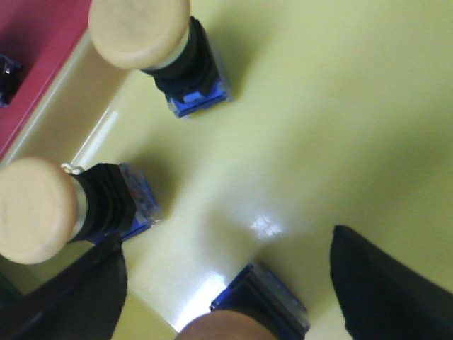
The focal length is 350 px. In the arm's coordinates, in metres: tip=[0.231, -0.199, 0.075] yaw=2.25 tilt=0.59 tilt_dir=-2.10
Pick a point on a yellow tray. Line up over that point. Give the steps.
Yellow tray: pixel (325, 106)
Spot straight below the gripper: (262, 246)
Gap right in the picture ≈ 0.037 m
Gap up in the picture ≈ 0.071 m
Picture right, in the arm's axes = (cos(yaw), sin(yaw)) = (cos(2.25), sin(2.25)) = (-0.628, 0.778)
Picture up, in the arm's axes = (-sin(yaw), cos(yaw)) = (-0.778, -0.628)
Move = gap right × picture right + gap up × picture up = 0.037 × (-0.628, 0.778) + 0.071 × (-0.778, -0.628) = (-0.078, -0.016) m
New position = tip + move = (0.231, -0.199) + (-0.078, -0.016) = (0.153, -0.215) m
Distance to move = √((-0.078)² + (-0.016)²) = 0.080 m
Lined up before the move (within 0.02 m)? 0.080 ≥ 0.02, so no
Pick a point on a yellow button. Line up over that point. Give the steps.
Yellow button: pixel (226, 328)
Spot straight below the gripper: (262, 246)
Gap right in the picture ≈ 0.002 m
Gap up in the picture ≈ -0.016 m
Picture right, in the arm's axes = (cos(yaw), sin(yaw)) = (cos(2.25), sin(2.25)) = (-0.628, 0.778)
Picture up, in the arm's axes = (-sin(yaw), cos(yaw)) = (-0.778, -0.628)
Move = gap right × picture right + gap up × picture up = 0.002 × (-0.628, 0.778) + (-0.016) × (-0.778, -0.628) = (0.011, 0.012) m
New position = tip + move = (0.231, -0.199) + (0.011, 0.012) = (0.242, -0.187) m
Distance to move = √(0.011² + 0.012²) = 0.016 m
Lined up before the move (within 0.02 m)? 0.016 < 0.02, so yes
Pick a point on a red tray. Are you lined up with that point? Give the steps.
Red tray: pixel (35, 36)
Spot straight below the gripper: (262, 246)
Gap right in the picture ≈ -0.140 m
Gap up in the picture ≈ 0.135 m
Picture right, in the arm's axes = (cos(yaw), sin(yaw)) = (cos(2.25), sin(2.25)) = (-0.628, 0.778)
Picture up, in the arm's axes = (-sin(yaw), cos(yaw)) = (-0.778, -0.628)
Move = gap right × picture right + gap up × picture up = -0.140 × (-0.628, 0.778) + 0.135 × (-0.778, -0.628) = (-0.017, -0.194) m
New position = tip + move = (0.231, -0.199) + (-0.017, -0.194) = (0.214, -0.393) m
Distance to move = √((-0.017)² + (-0.194)²) = 0.195 m
Lined up (within 0.02 m)? 0.195 ≥ 0.02, so no
